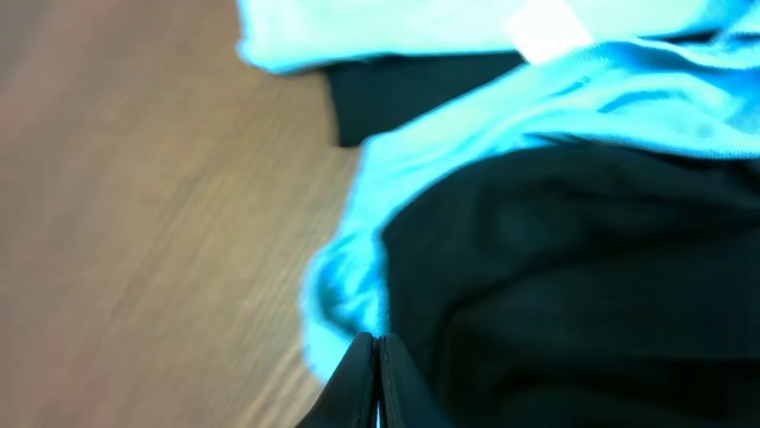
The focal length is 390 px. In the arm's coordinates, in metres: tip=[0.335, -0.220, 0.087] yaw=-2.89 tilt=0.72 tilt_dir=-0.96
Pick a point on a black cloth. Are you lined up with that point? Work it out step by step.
Black cloth: pixel (386, 89)
Spot straight below the gripper: (430, 333)
Offset right in the image ≈ -0.024 m
Offset up in the image ≈ 0.130 m
Image right, in the arm's axes = (cos(yaw), sin(yaw)) = (cos(-2.89), sin(-2.89)) = (-0.969, -0.249)
Image up, in the arm's axes = (-sin(yaw), cos(yaw)) = (0.249, -0.969)
Move = offset right · image right + offset up · image up = -0.024 · (-0.969, -0.249) + 0.130 · (0.249, -0.969) = (0.056, -0.120) m
New position = tip + move = (0.335, -0.220) + (0.056, -0.120) = (0.391, -0.340) m
Distance to move = √(0.056² + (-0.120)²) = 0.132 m
Lined up (within 0.02 m)? 0.132 ≥ 0.02, so no
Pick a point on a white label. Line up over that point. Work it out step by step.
White label: pixel (548, 31)
Spot straight below the gripper: (430, 333)
Offset right in the image ≈ 0.062 m
Offset up in the image ≈ 0.147 m
Image right, in the arm's axes = (cos(yaw), sin(yaw)) = (cos(-2.89), sin(-2.89)) = (-0.969, -0.249)
Image up, in the arm's axes = (-sin(yaw), cos(yaw)) = (0.249, -0.969)
Move = offset right · image right + offset up · image up = 0.062 · (-0.969, -0.249) + 0.147 · (0.249, -0.969) = (-0.023, -0.158) m
New position = tip + move = (0.335, -0.220) + (-0.023, -0.158) = (0.312, -0.378) m
Distance to move = √((-0.023)² + (-0.158)²) = 0.160 m
Lined up before the move (within 0.02 m)? 0.160 ≥ 0.02, so no
